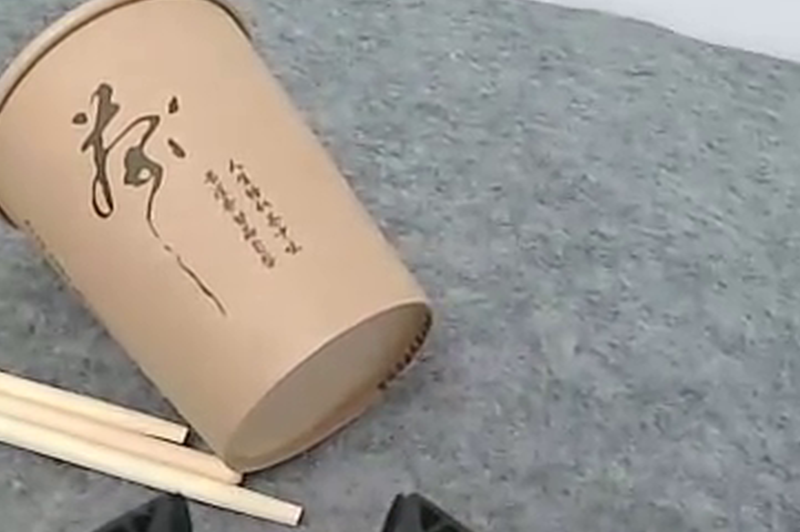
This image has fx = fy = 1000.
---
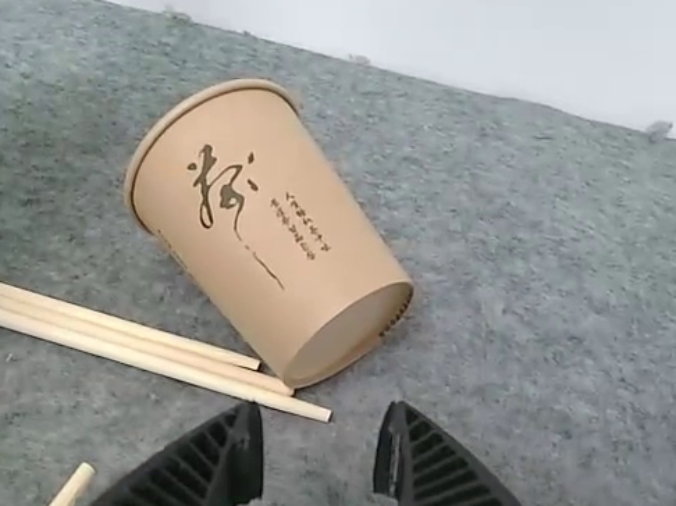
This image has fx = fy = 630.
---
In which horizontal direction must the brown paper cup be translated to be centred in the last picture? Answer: right
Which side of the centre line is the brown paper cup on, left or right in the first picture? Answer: left
